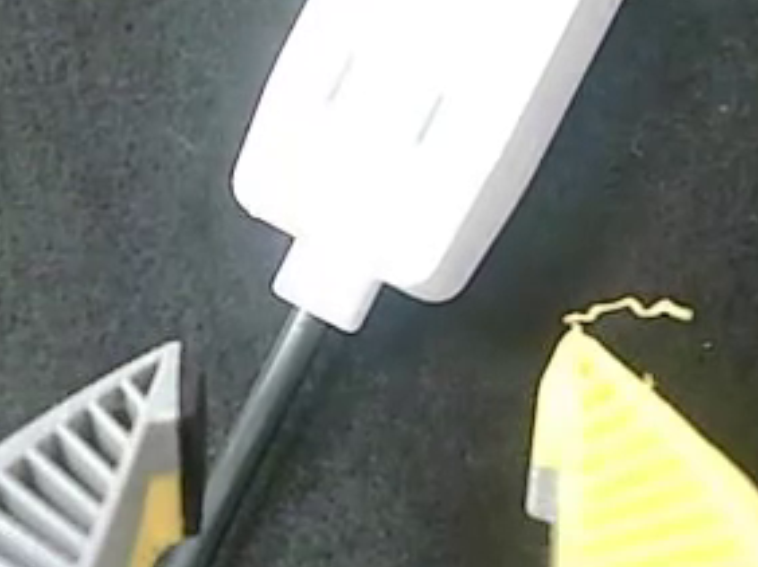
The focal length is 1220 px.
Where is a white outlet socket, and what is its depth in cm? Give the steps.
Location: (431, 95)
Edges: (305, 6), (555, 131)
Size in the image = sqrt((555 - 305)^2 + (131 - 6)^2) = 280 px
True size ≈ 3.2 cm
Distance from the camera = focal length * true size / size in the image = 1220 * 3.2 / 280 = 13.9 cm
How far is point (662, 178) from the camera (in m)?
0.14
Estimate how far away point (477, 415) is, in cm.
14.6
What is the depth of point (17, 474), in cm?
10.7
